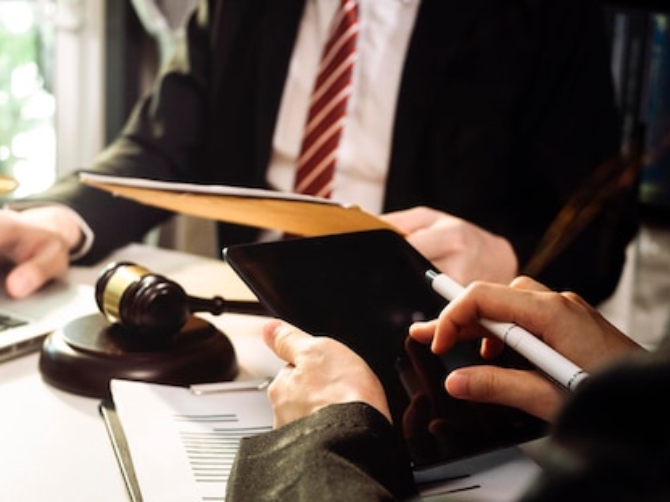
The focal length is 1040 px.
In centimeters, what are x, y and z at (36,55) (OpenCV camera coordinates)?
(-72, -47, 248)

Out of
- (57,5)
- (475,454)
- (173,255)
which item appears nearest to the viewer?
(475,454)

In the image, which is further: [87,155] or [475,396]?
[87,155]

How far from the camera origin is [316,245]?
2.96 ft

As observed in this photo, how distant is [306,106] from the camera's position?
5.45 ft

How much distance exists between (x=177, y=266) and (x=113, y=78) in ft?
4.17

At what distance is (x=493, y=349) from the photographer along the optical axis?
0.87 m

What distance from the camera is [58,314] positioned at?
1136 mm

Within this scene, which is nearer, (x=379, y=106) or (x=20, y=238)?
(x=20, y=238)

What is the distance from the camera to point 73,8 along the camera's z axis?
245cm

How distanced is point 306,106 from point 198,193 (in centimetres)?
73

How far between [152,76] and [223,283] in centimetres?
140

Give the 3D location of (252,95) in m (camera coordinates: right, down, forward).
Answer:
(-0.14, -0.26, 1.73)

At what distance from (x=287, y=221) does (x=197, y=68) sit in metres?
0.77

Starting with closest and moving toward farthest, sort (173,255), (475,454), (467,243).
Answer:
(475,454) < (467,243) < (173,255)

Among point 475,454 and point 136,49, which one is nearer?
point 475,454

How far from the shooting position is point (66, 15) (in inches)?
96.2

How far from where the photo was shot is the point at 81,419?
2.94 ft

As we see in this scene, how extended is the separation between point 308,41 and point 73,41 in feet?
3.28

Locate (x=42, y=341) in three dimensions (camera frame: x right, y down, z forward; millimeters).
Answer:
(-298, 93, 1051)

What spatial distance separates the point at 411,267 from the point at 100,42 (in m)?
1.77

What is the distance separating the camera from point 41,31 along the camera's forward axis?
8.11ft

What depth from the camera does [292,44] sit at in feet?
5.48
